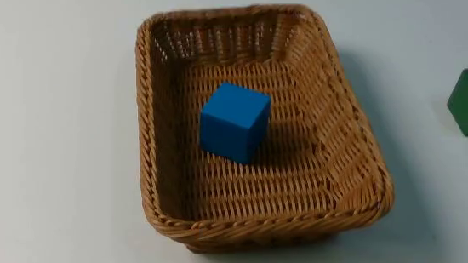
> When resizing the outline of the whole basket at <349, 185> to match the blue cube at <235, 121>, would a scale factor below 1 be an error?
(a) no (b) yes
(a) no
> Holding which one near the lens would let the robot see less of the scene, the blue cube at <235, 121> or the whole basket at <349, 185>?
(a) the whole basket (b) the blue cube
(a) the whole basket
